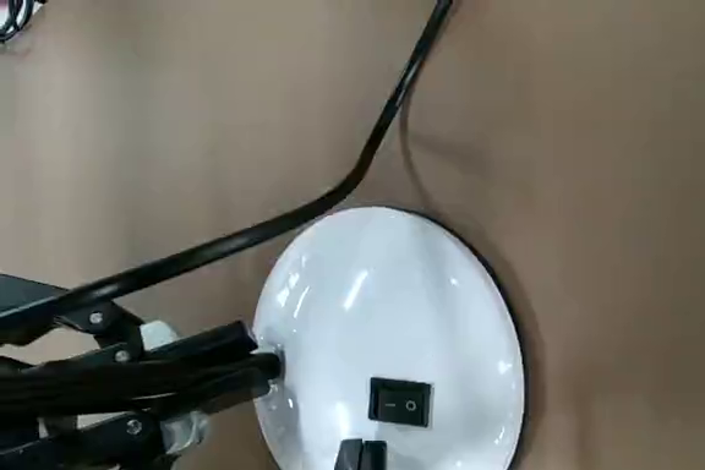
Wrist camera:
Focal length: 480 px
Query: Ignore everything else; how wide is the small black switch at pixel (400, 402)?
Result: Roughly 0.018 meters.
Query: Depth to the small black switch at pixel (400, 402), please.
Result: Maybe 0.183 meters.
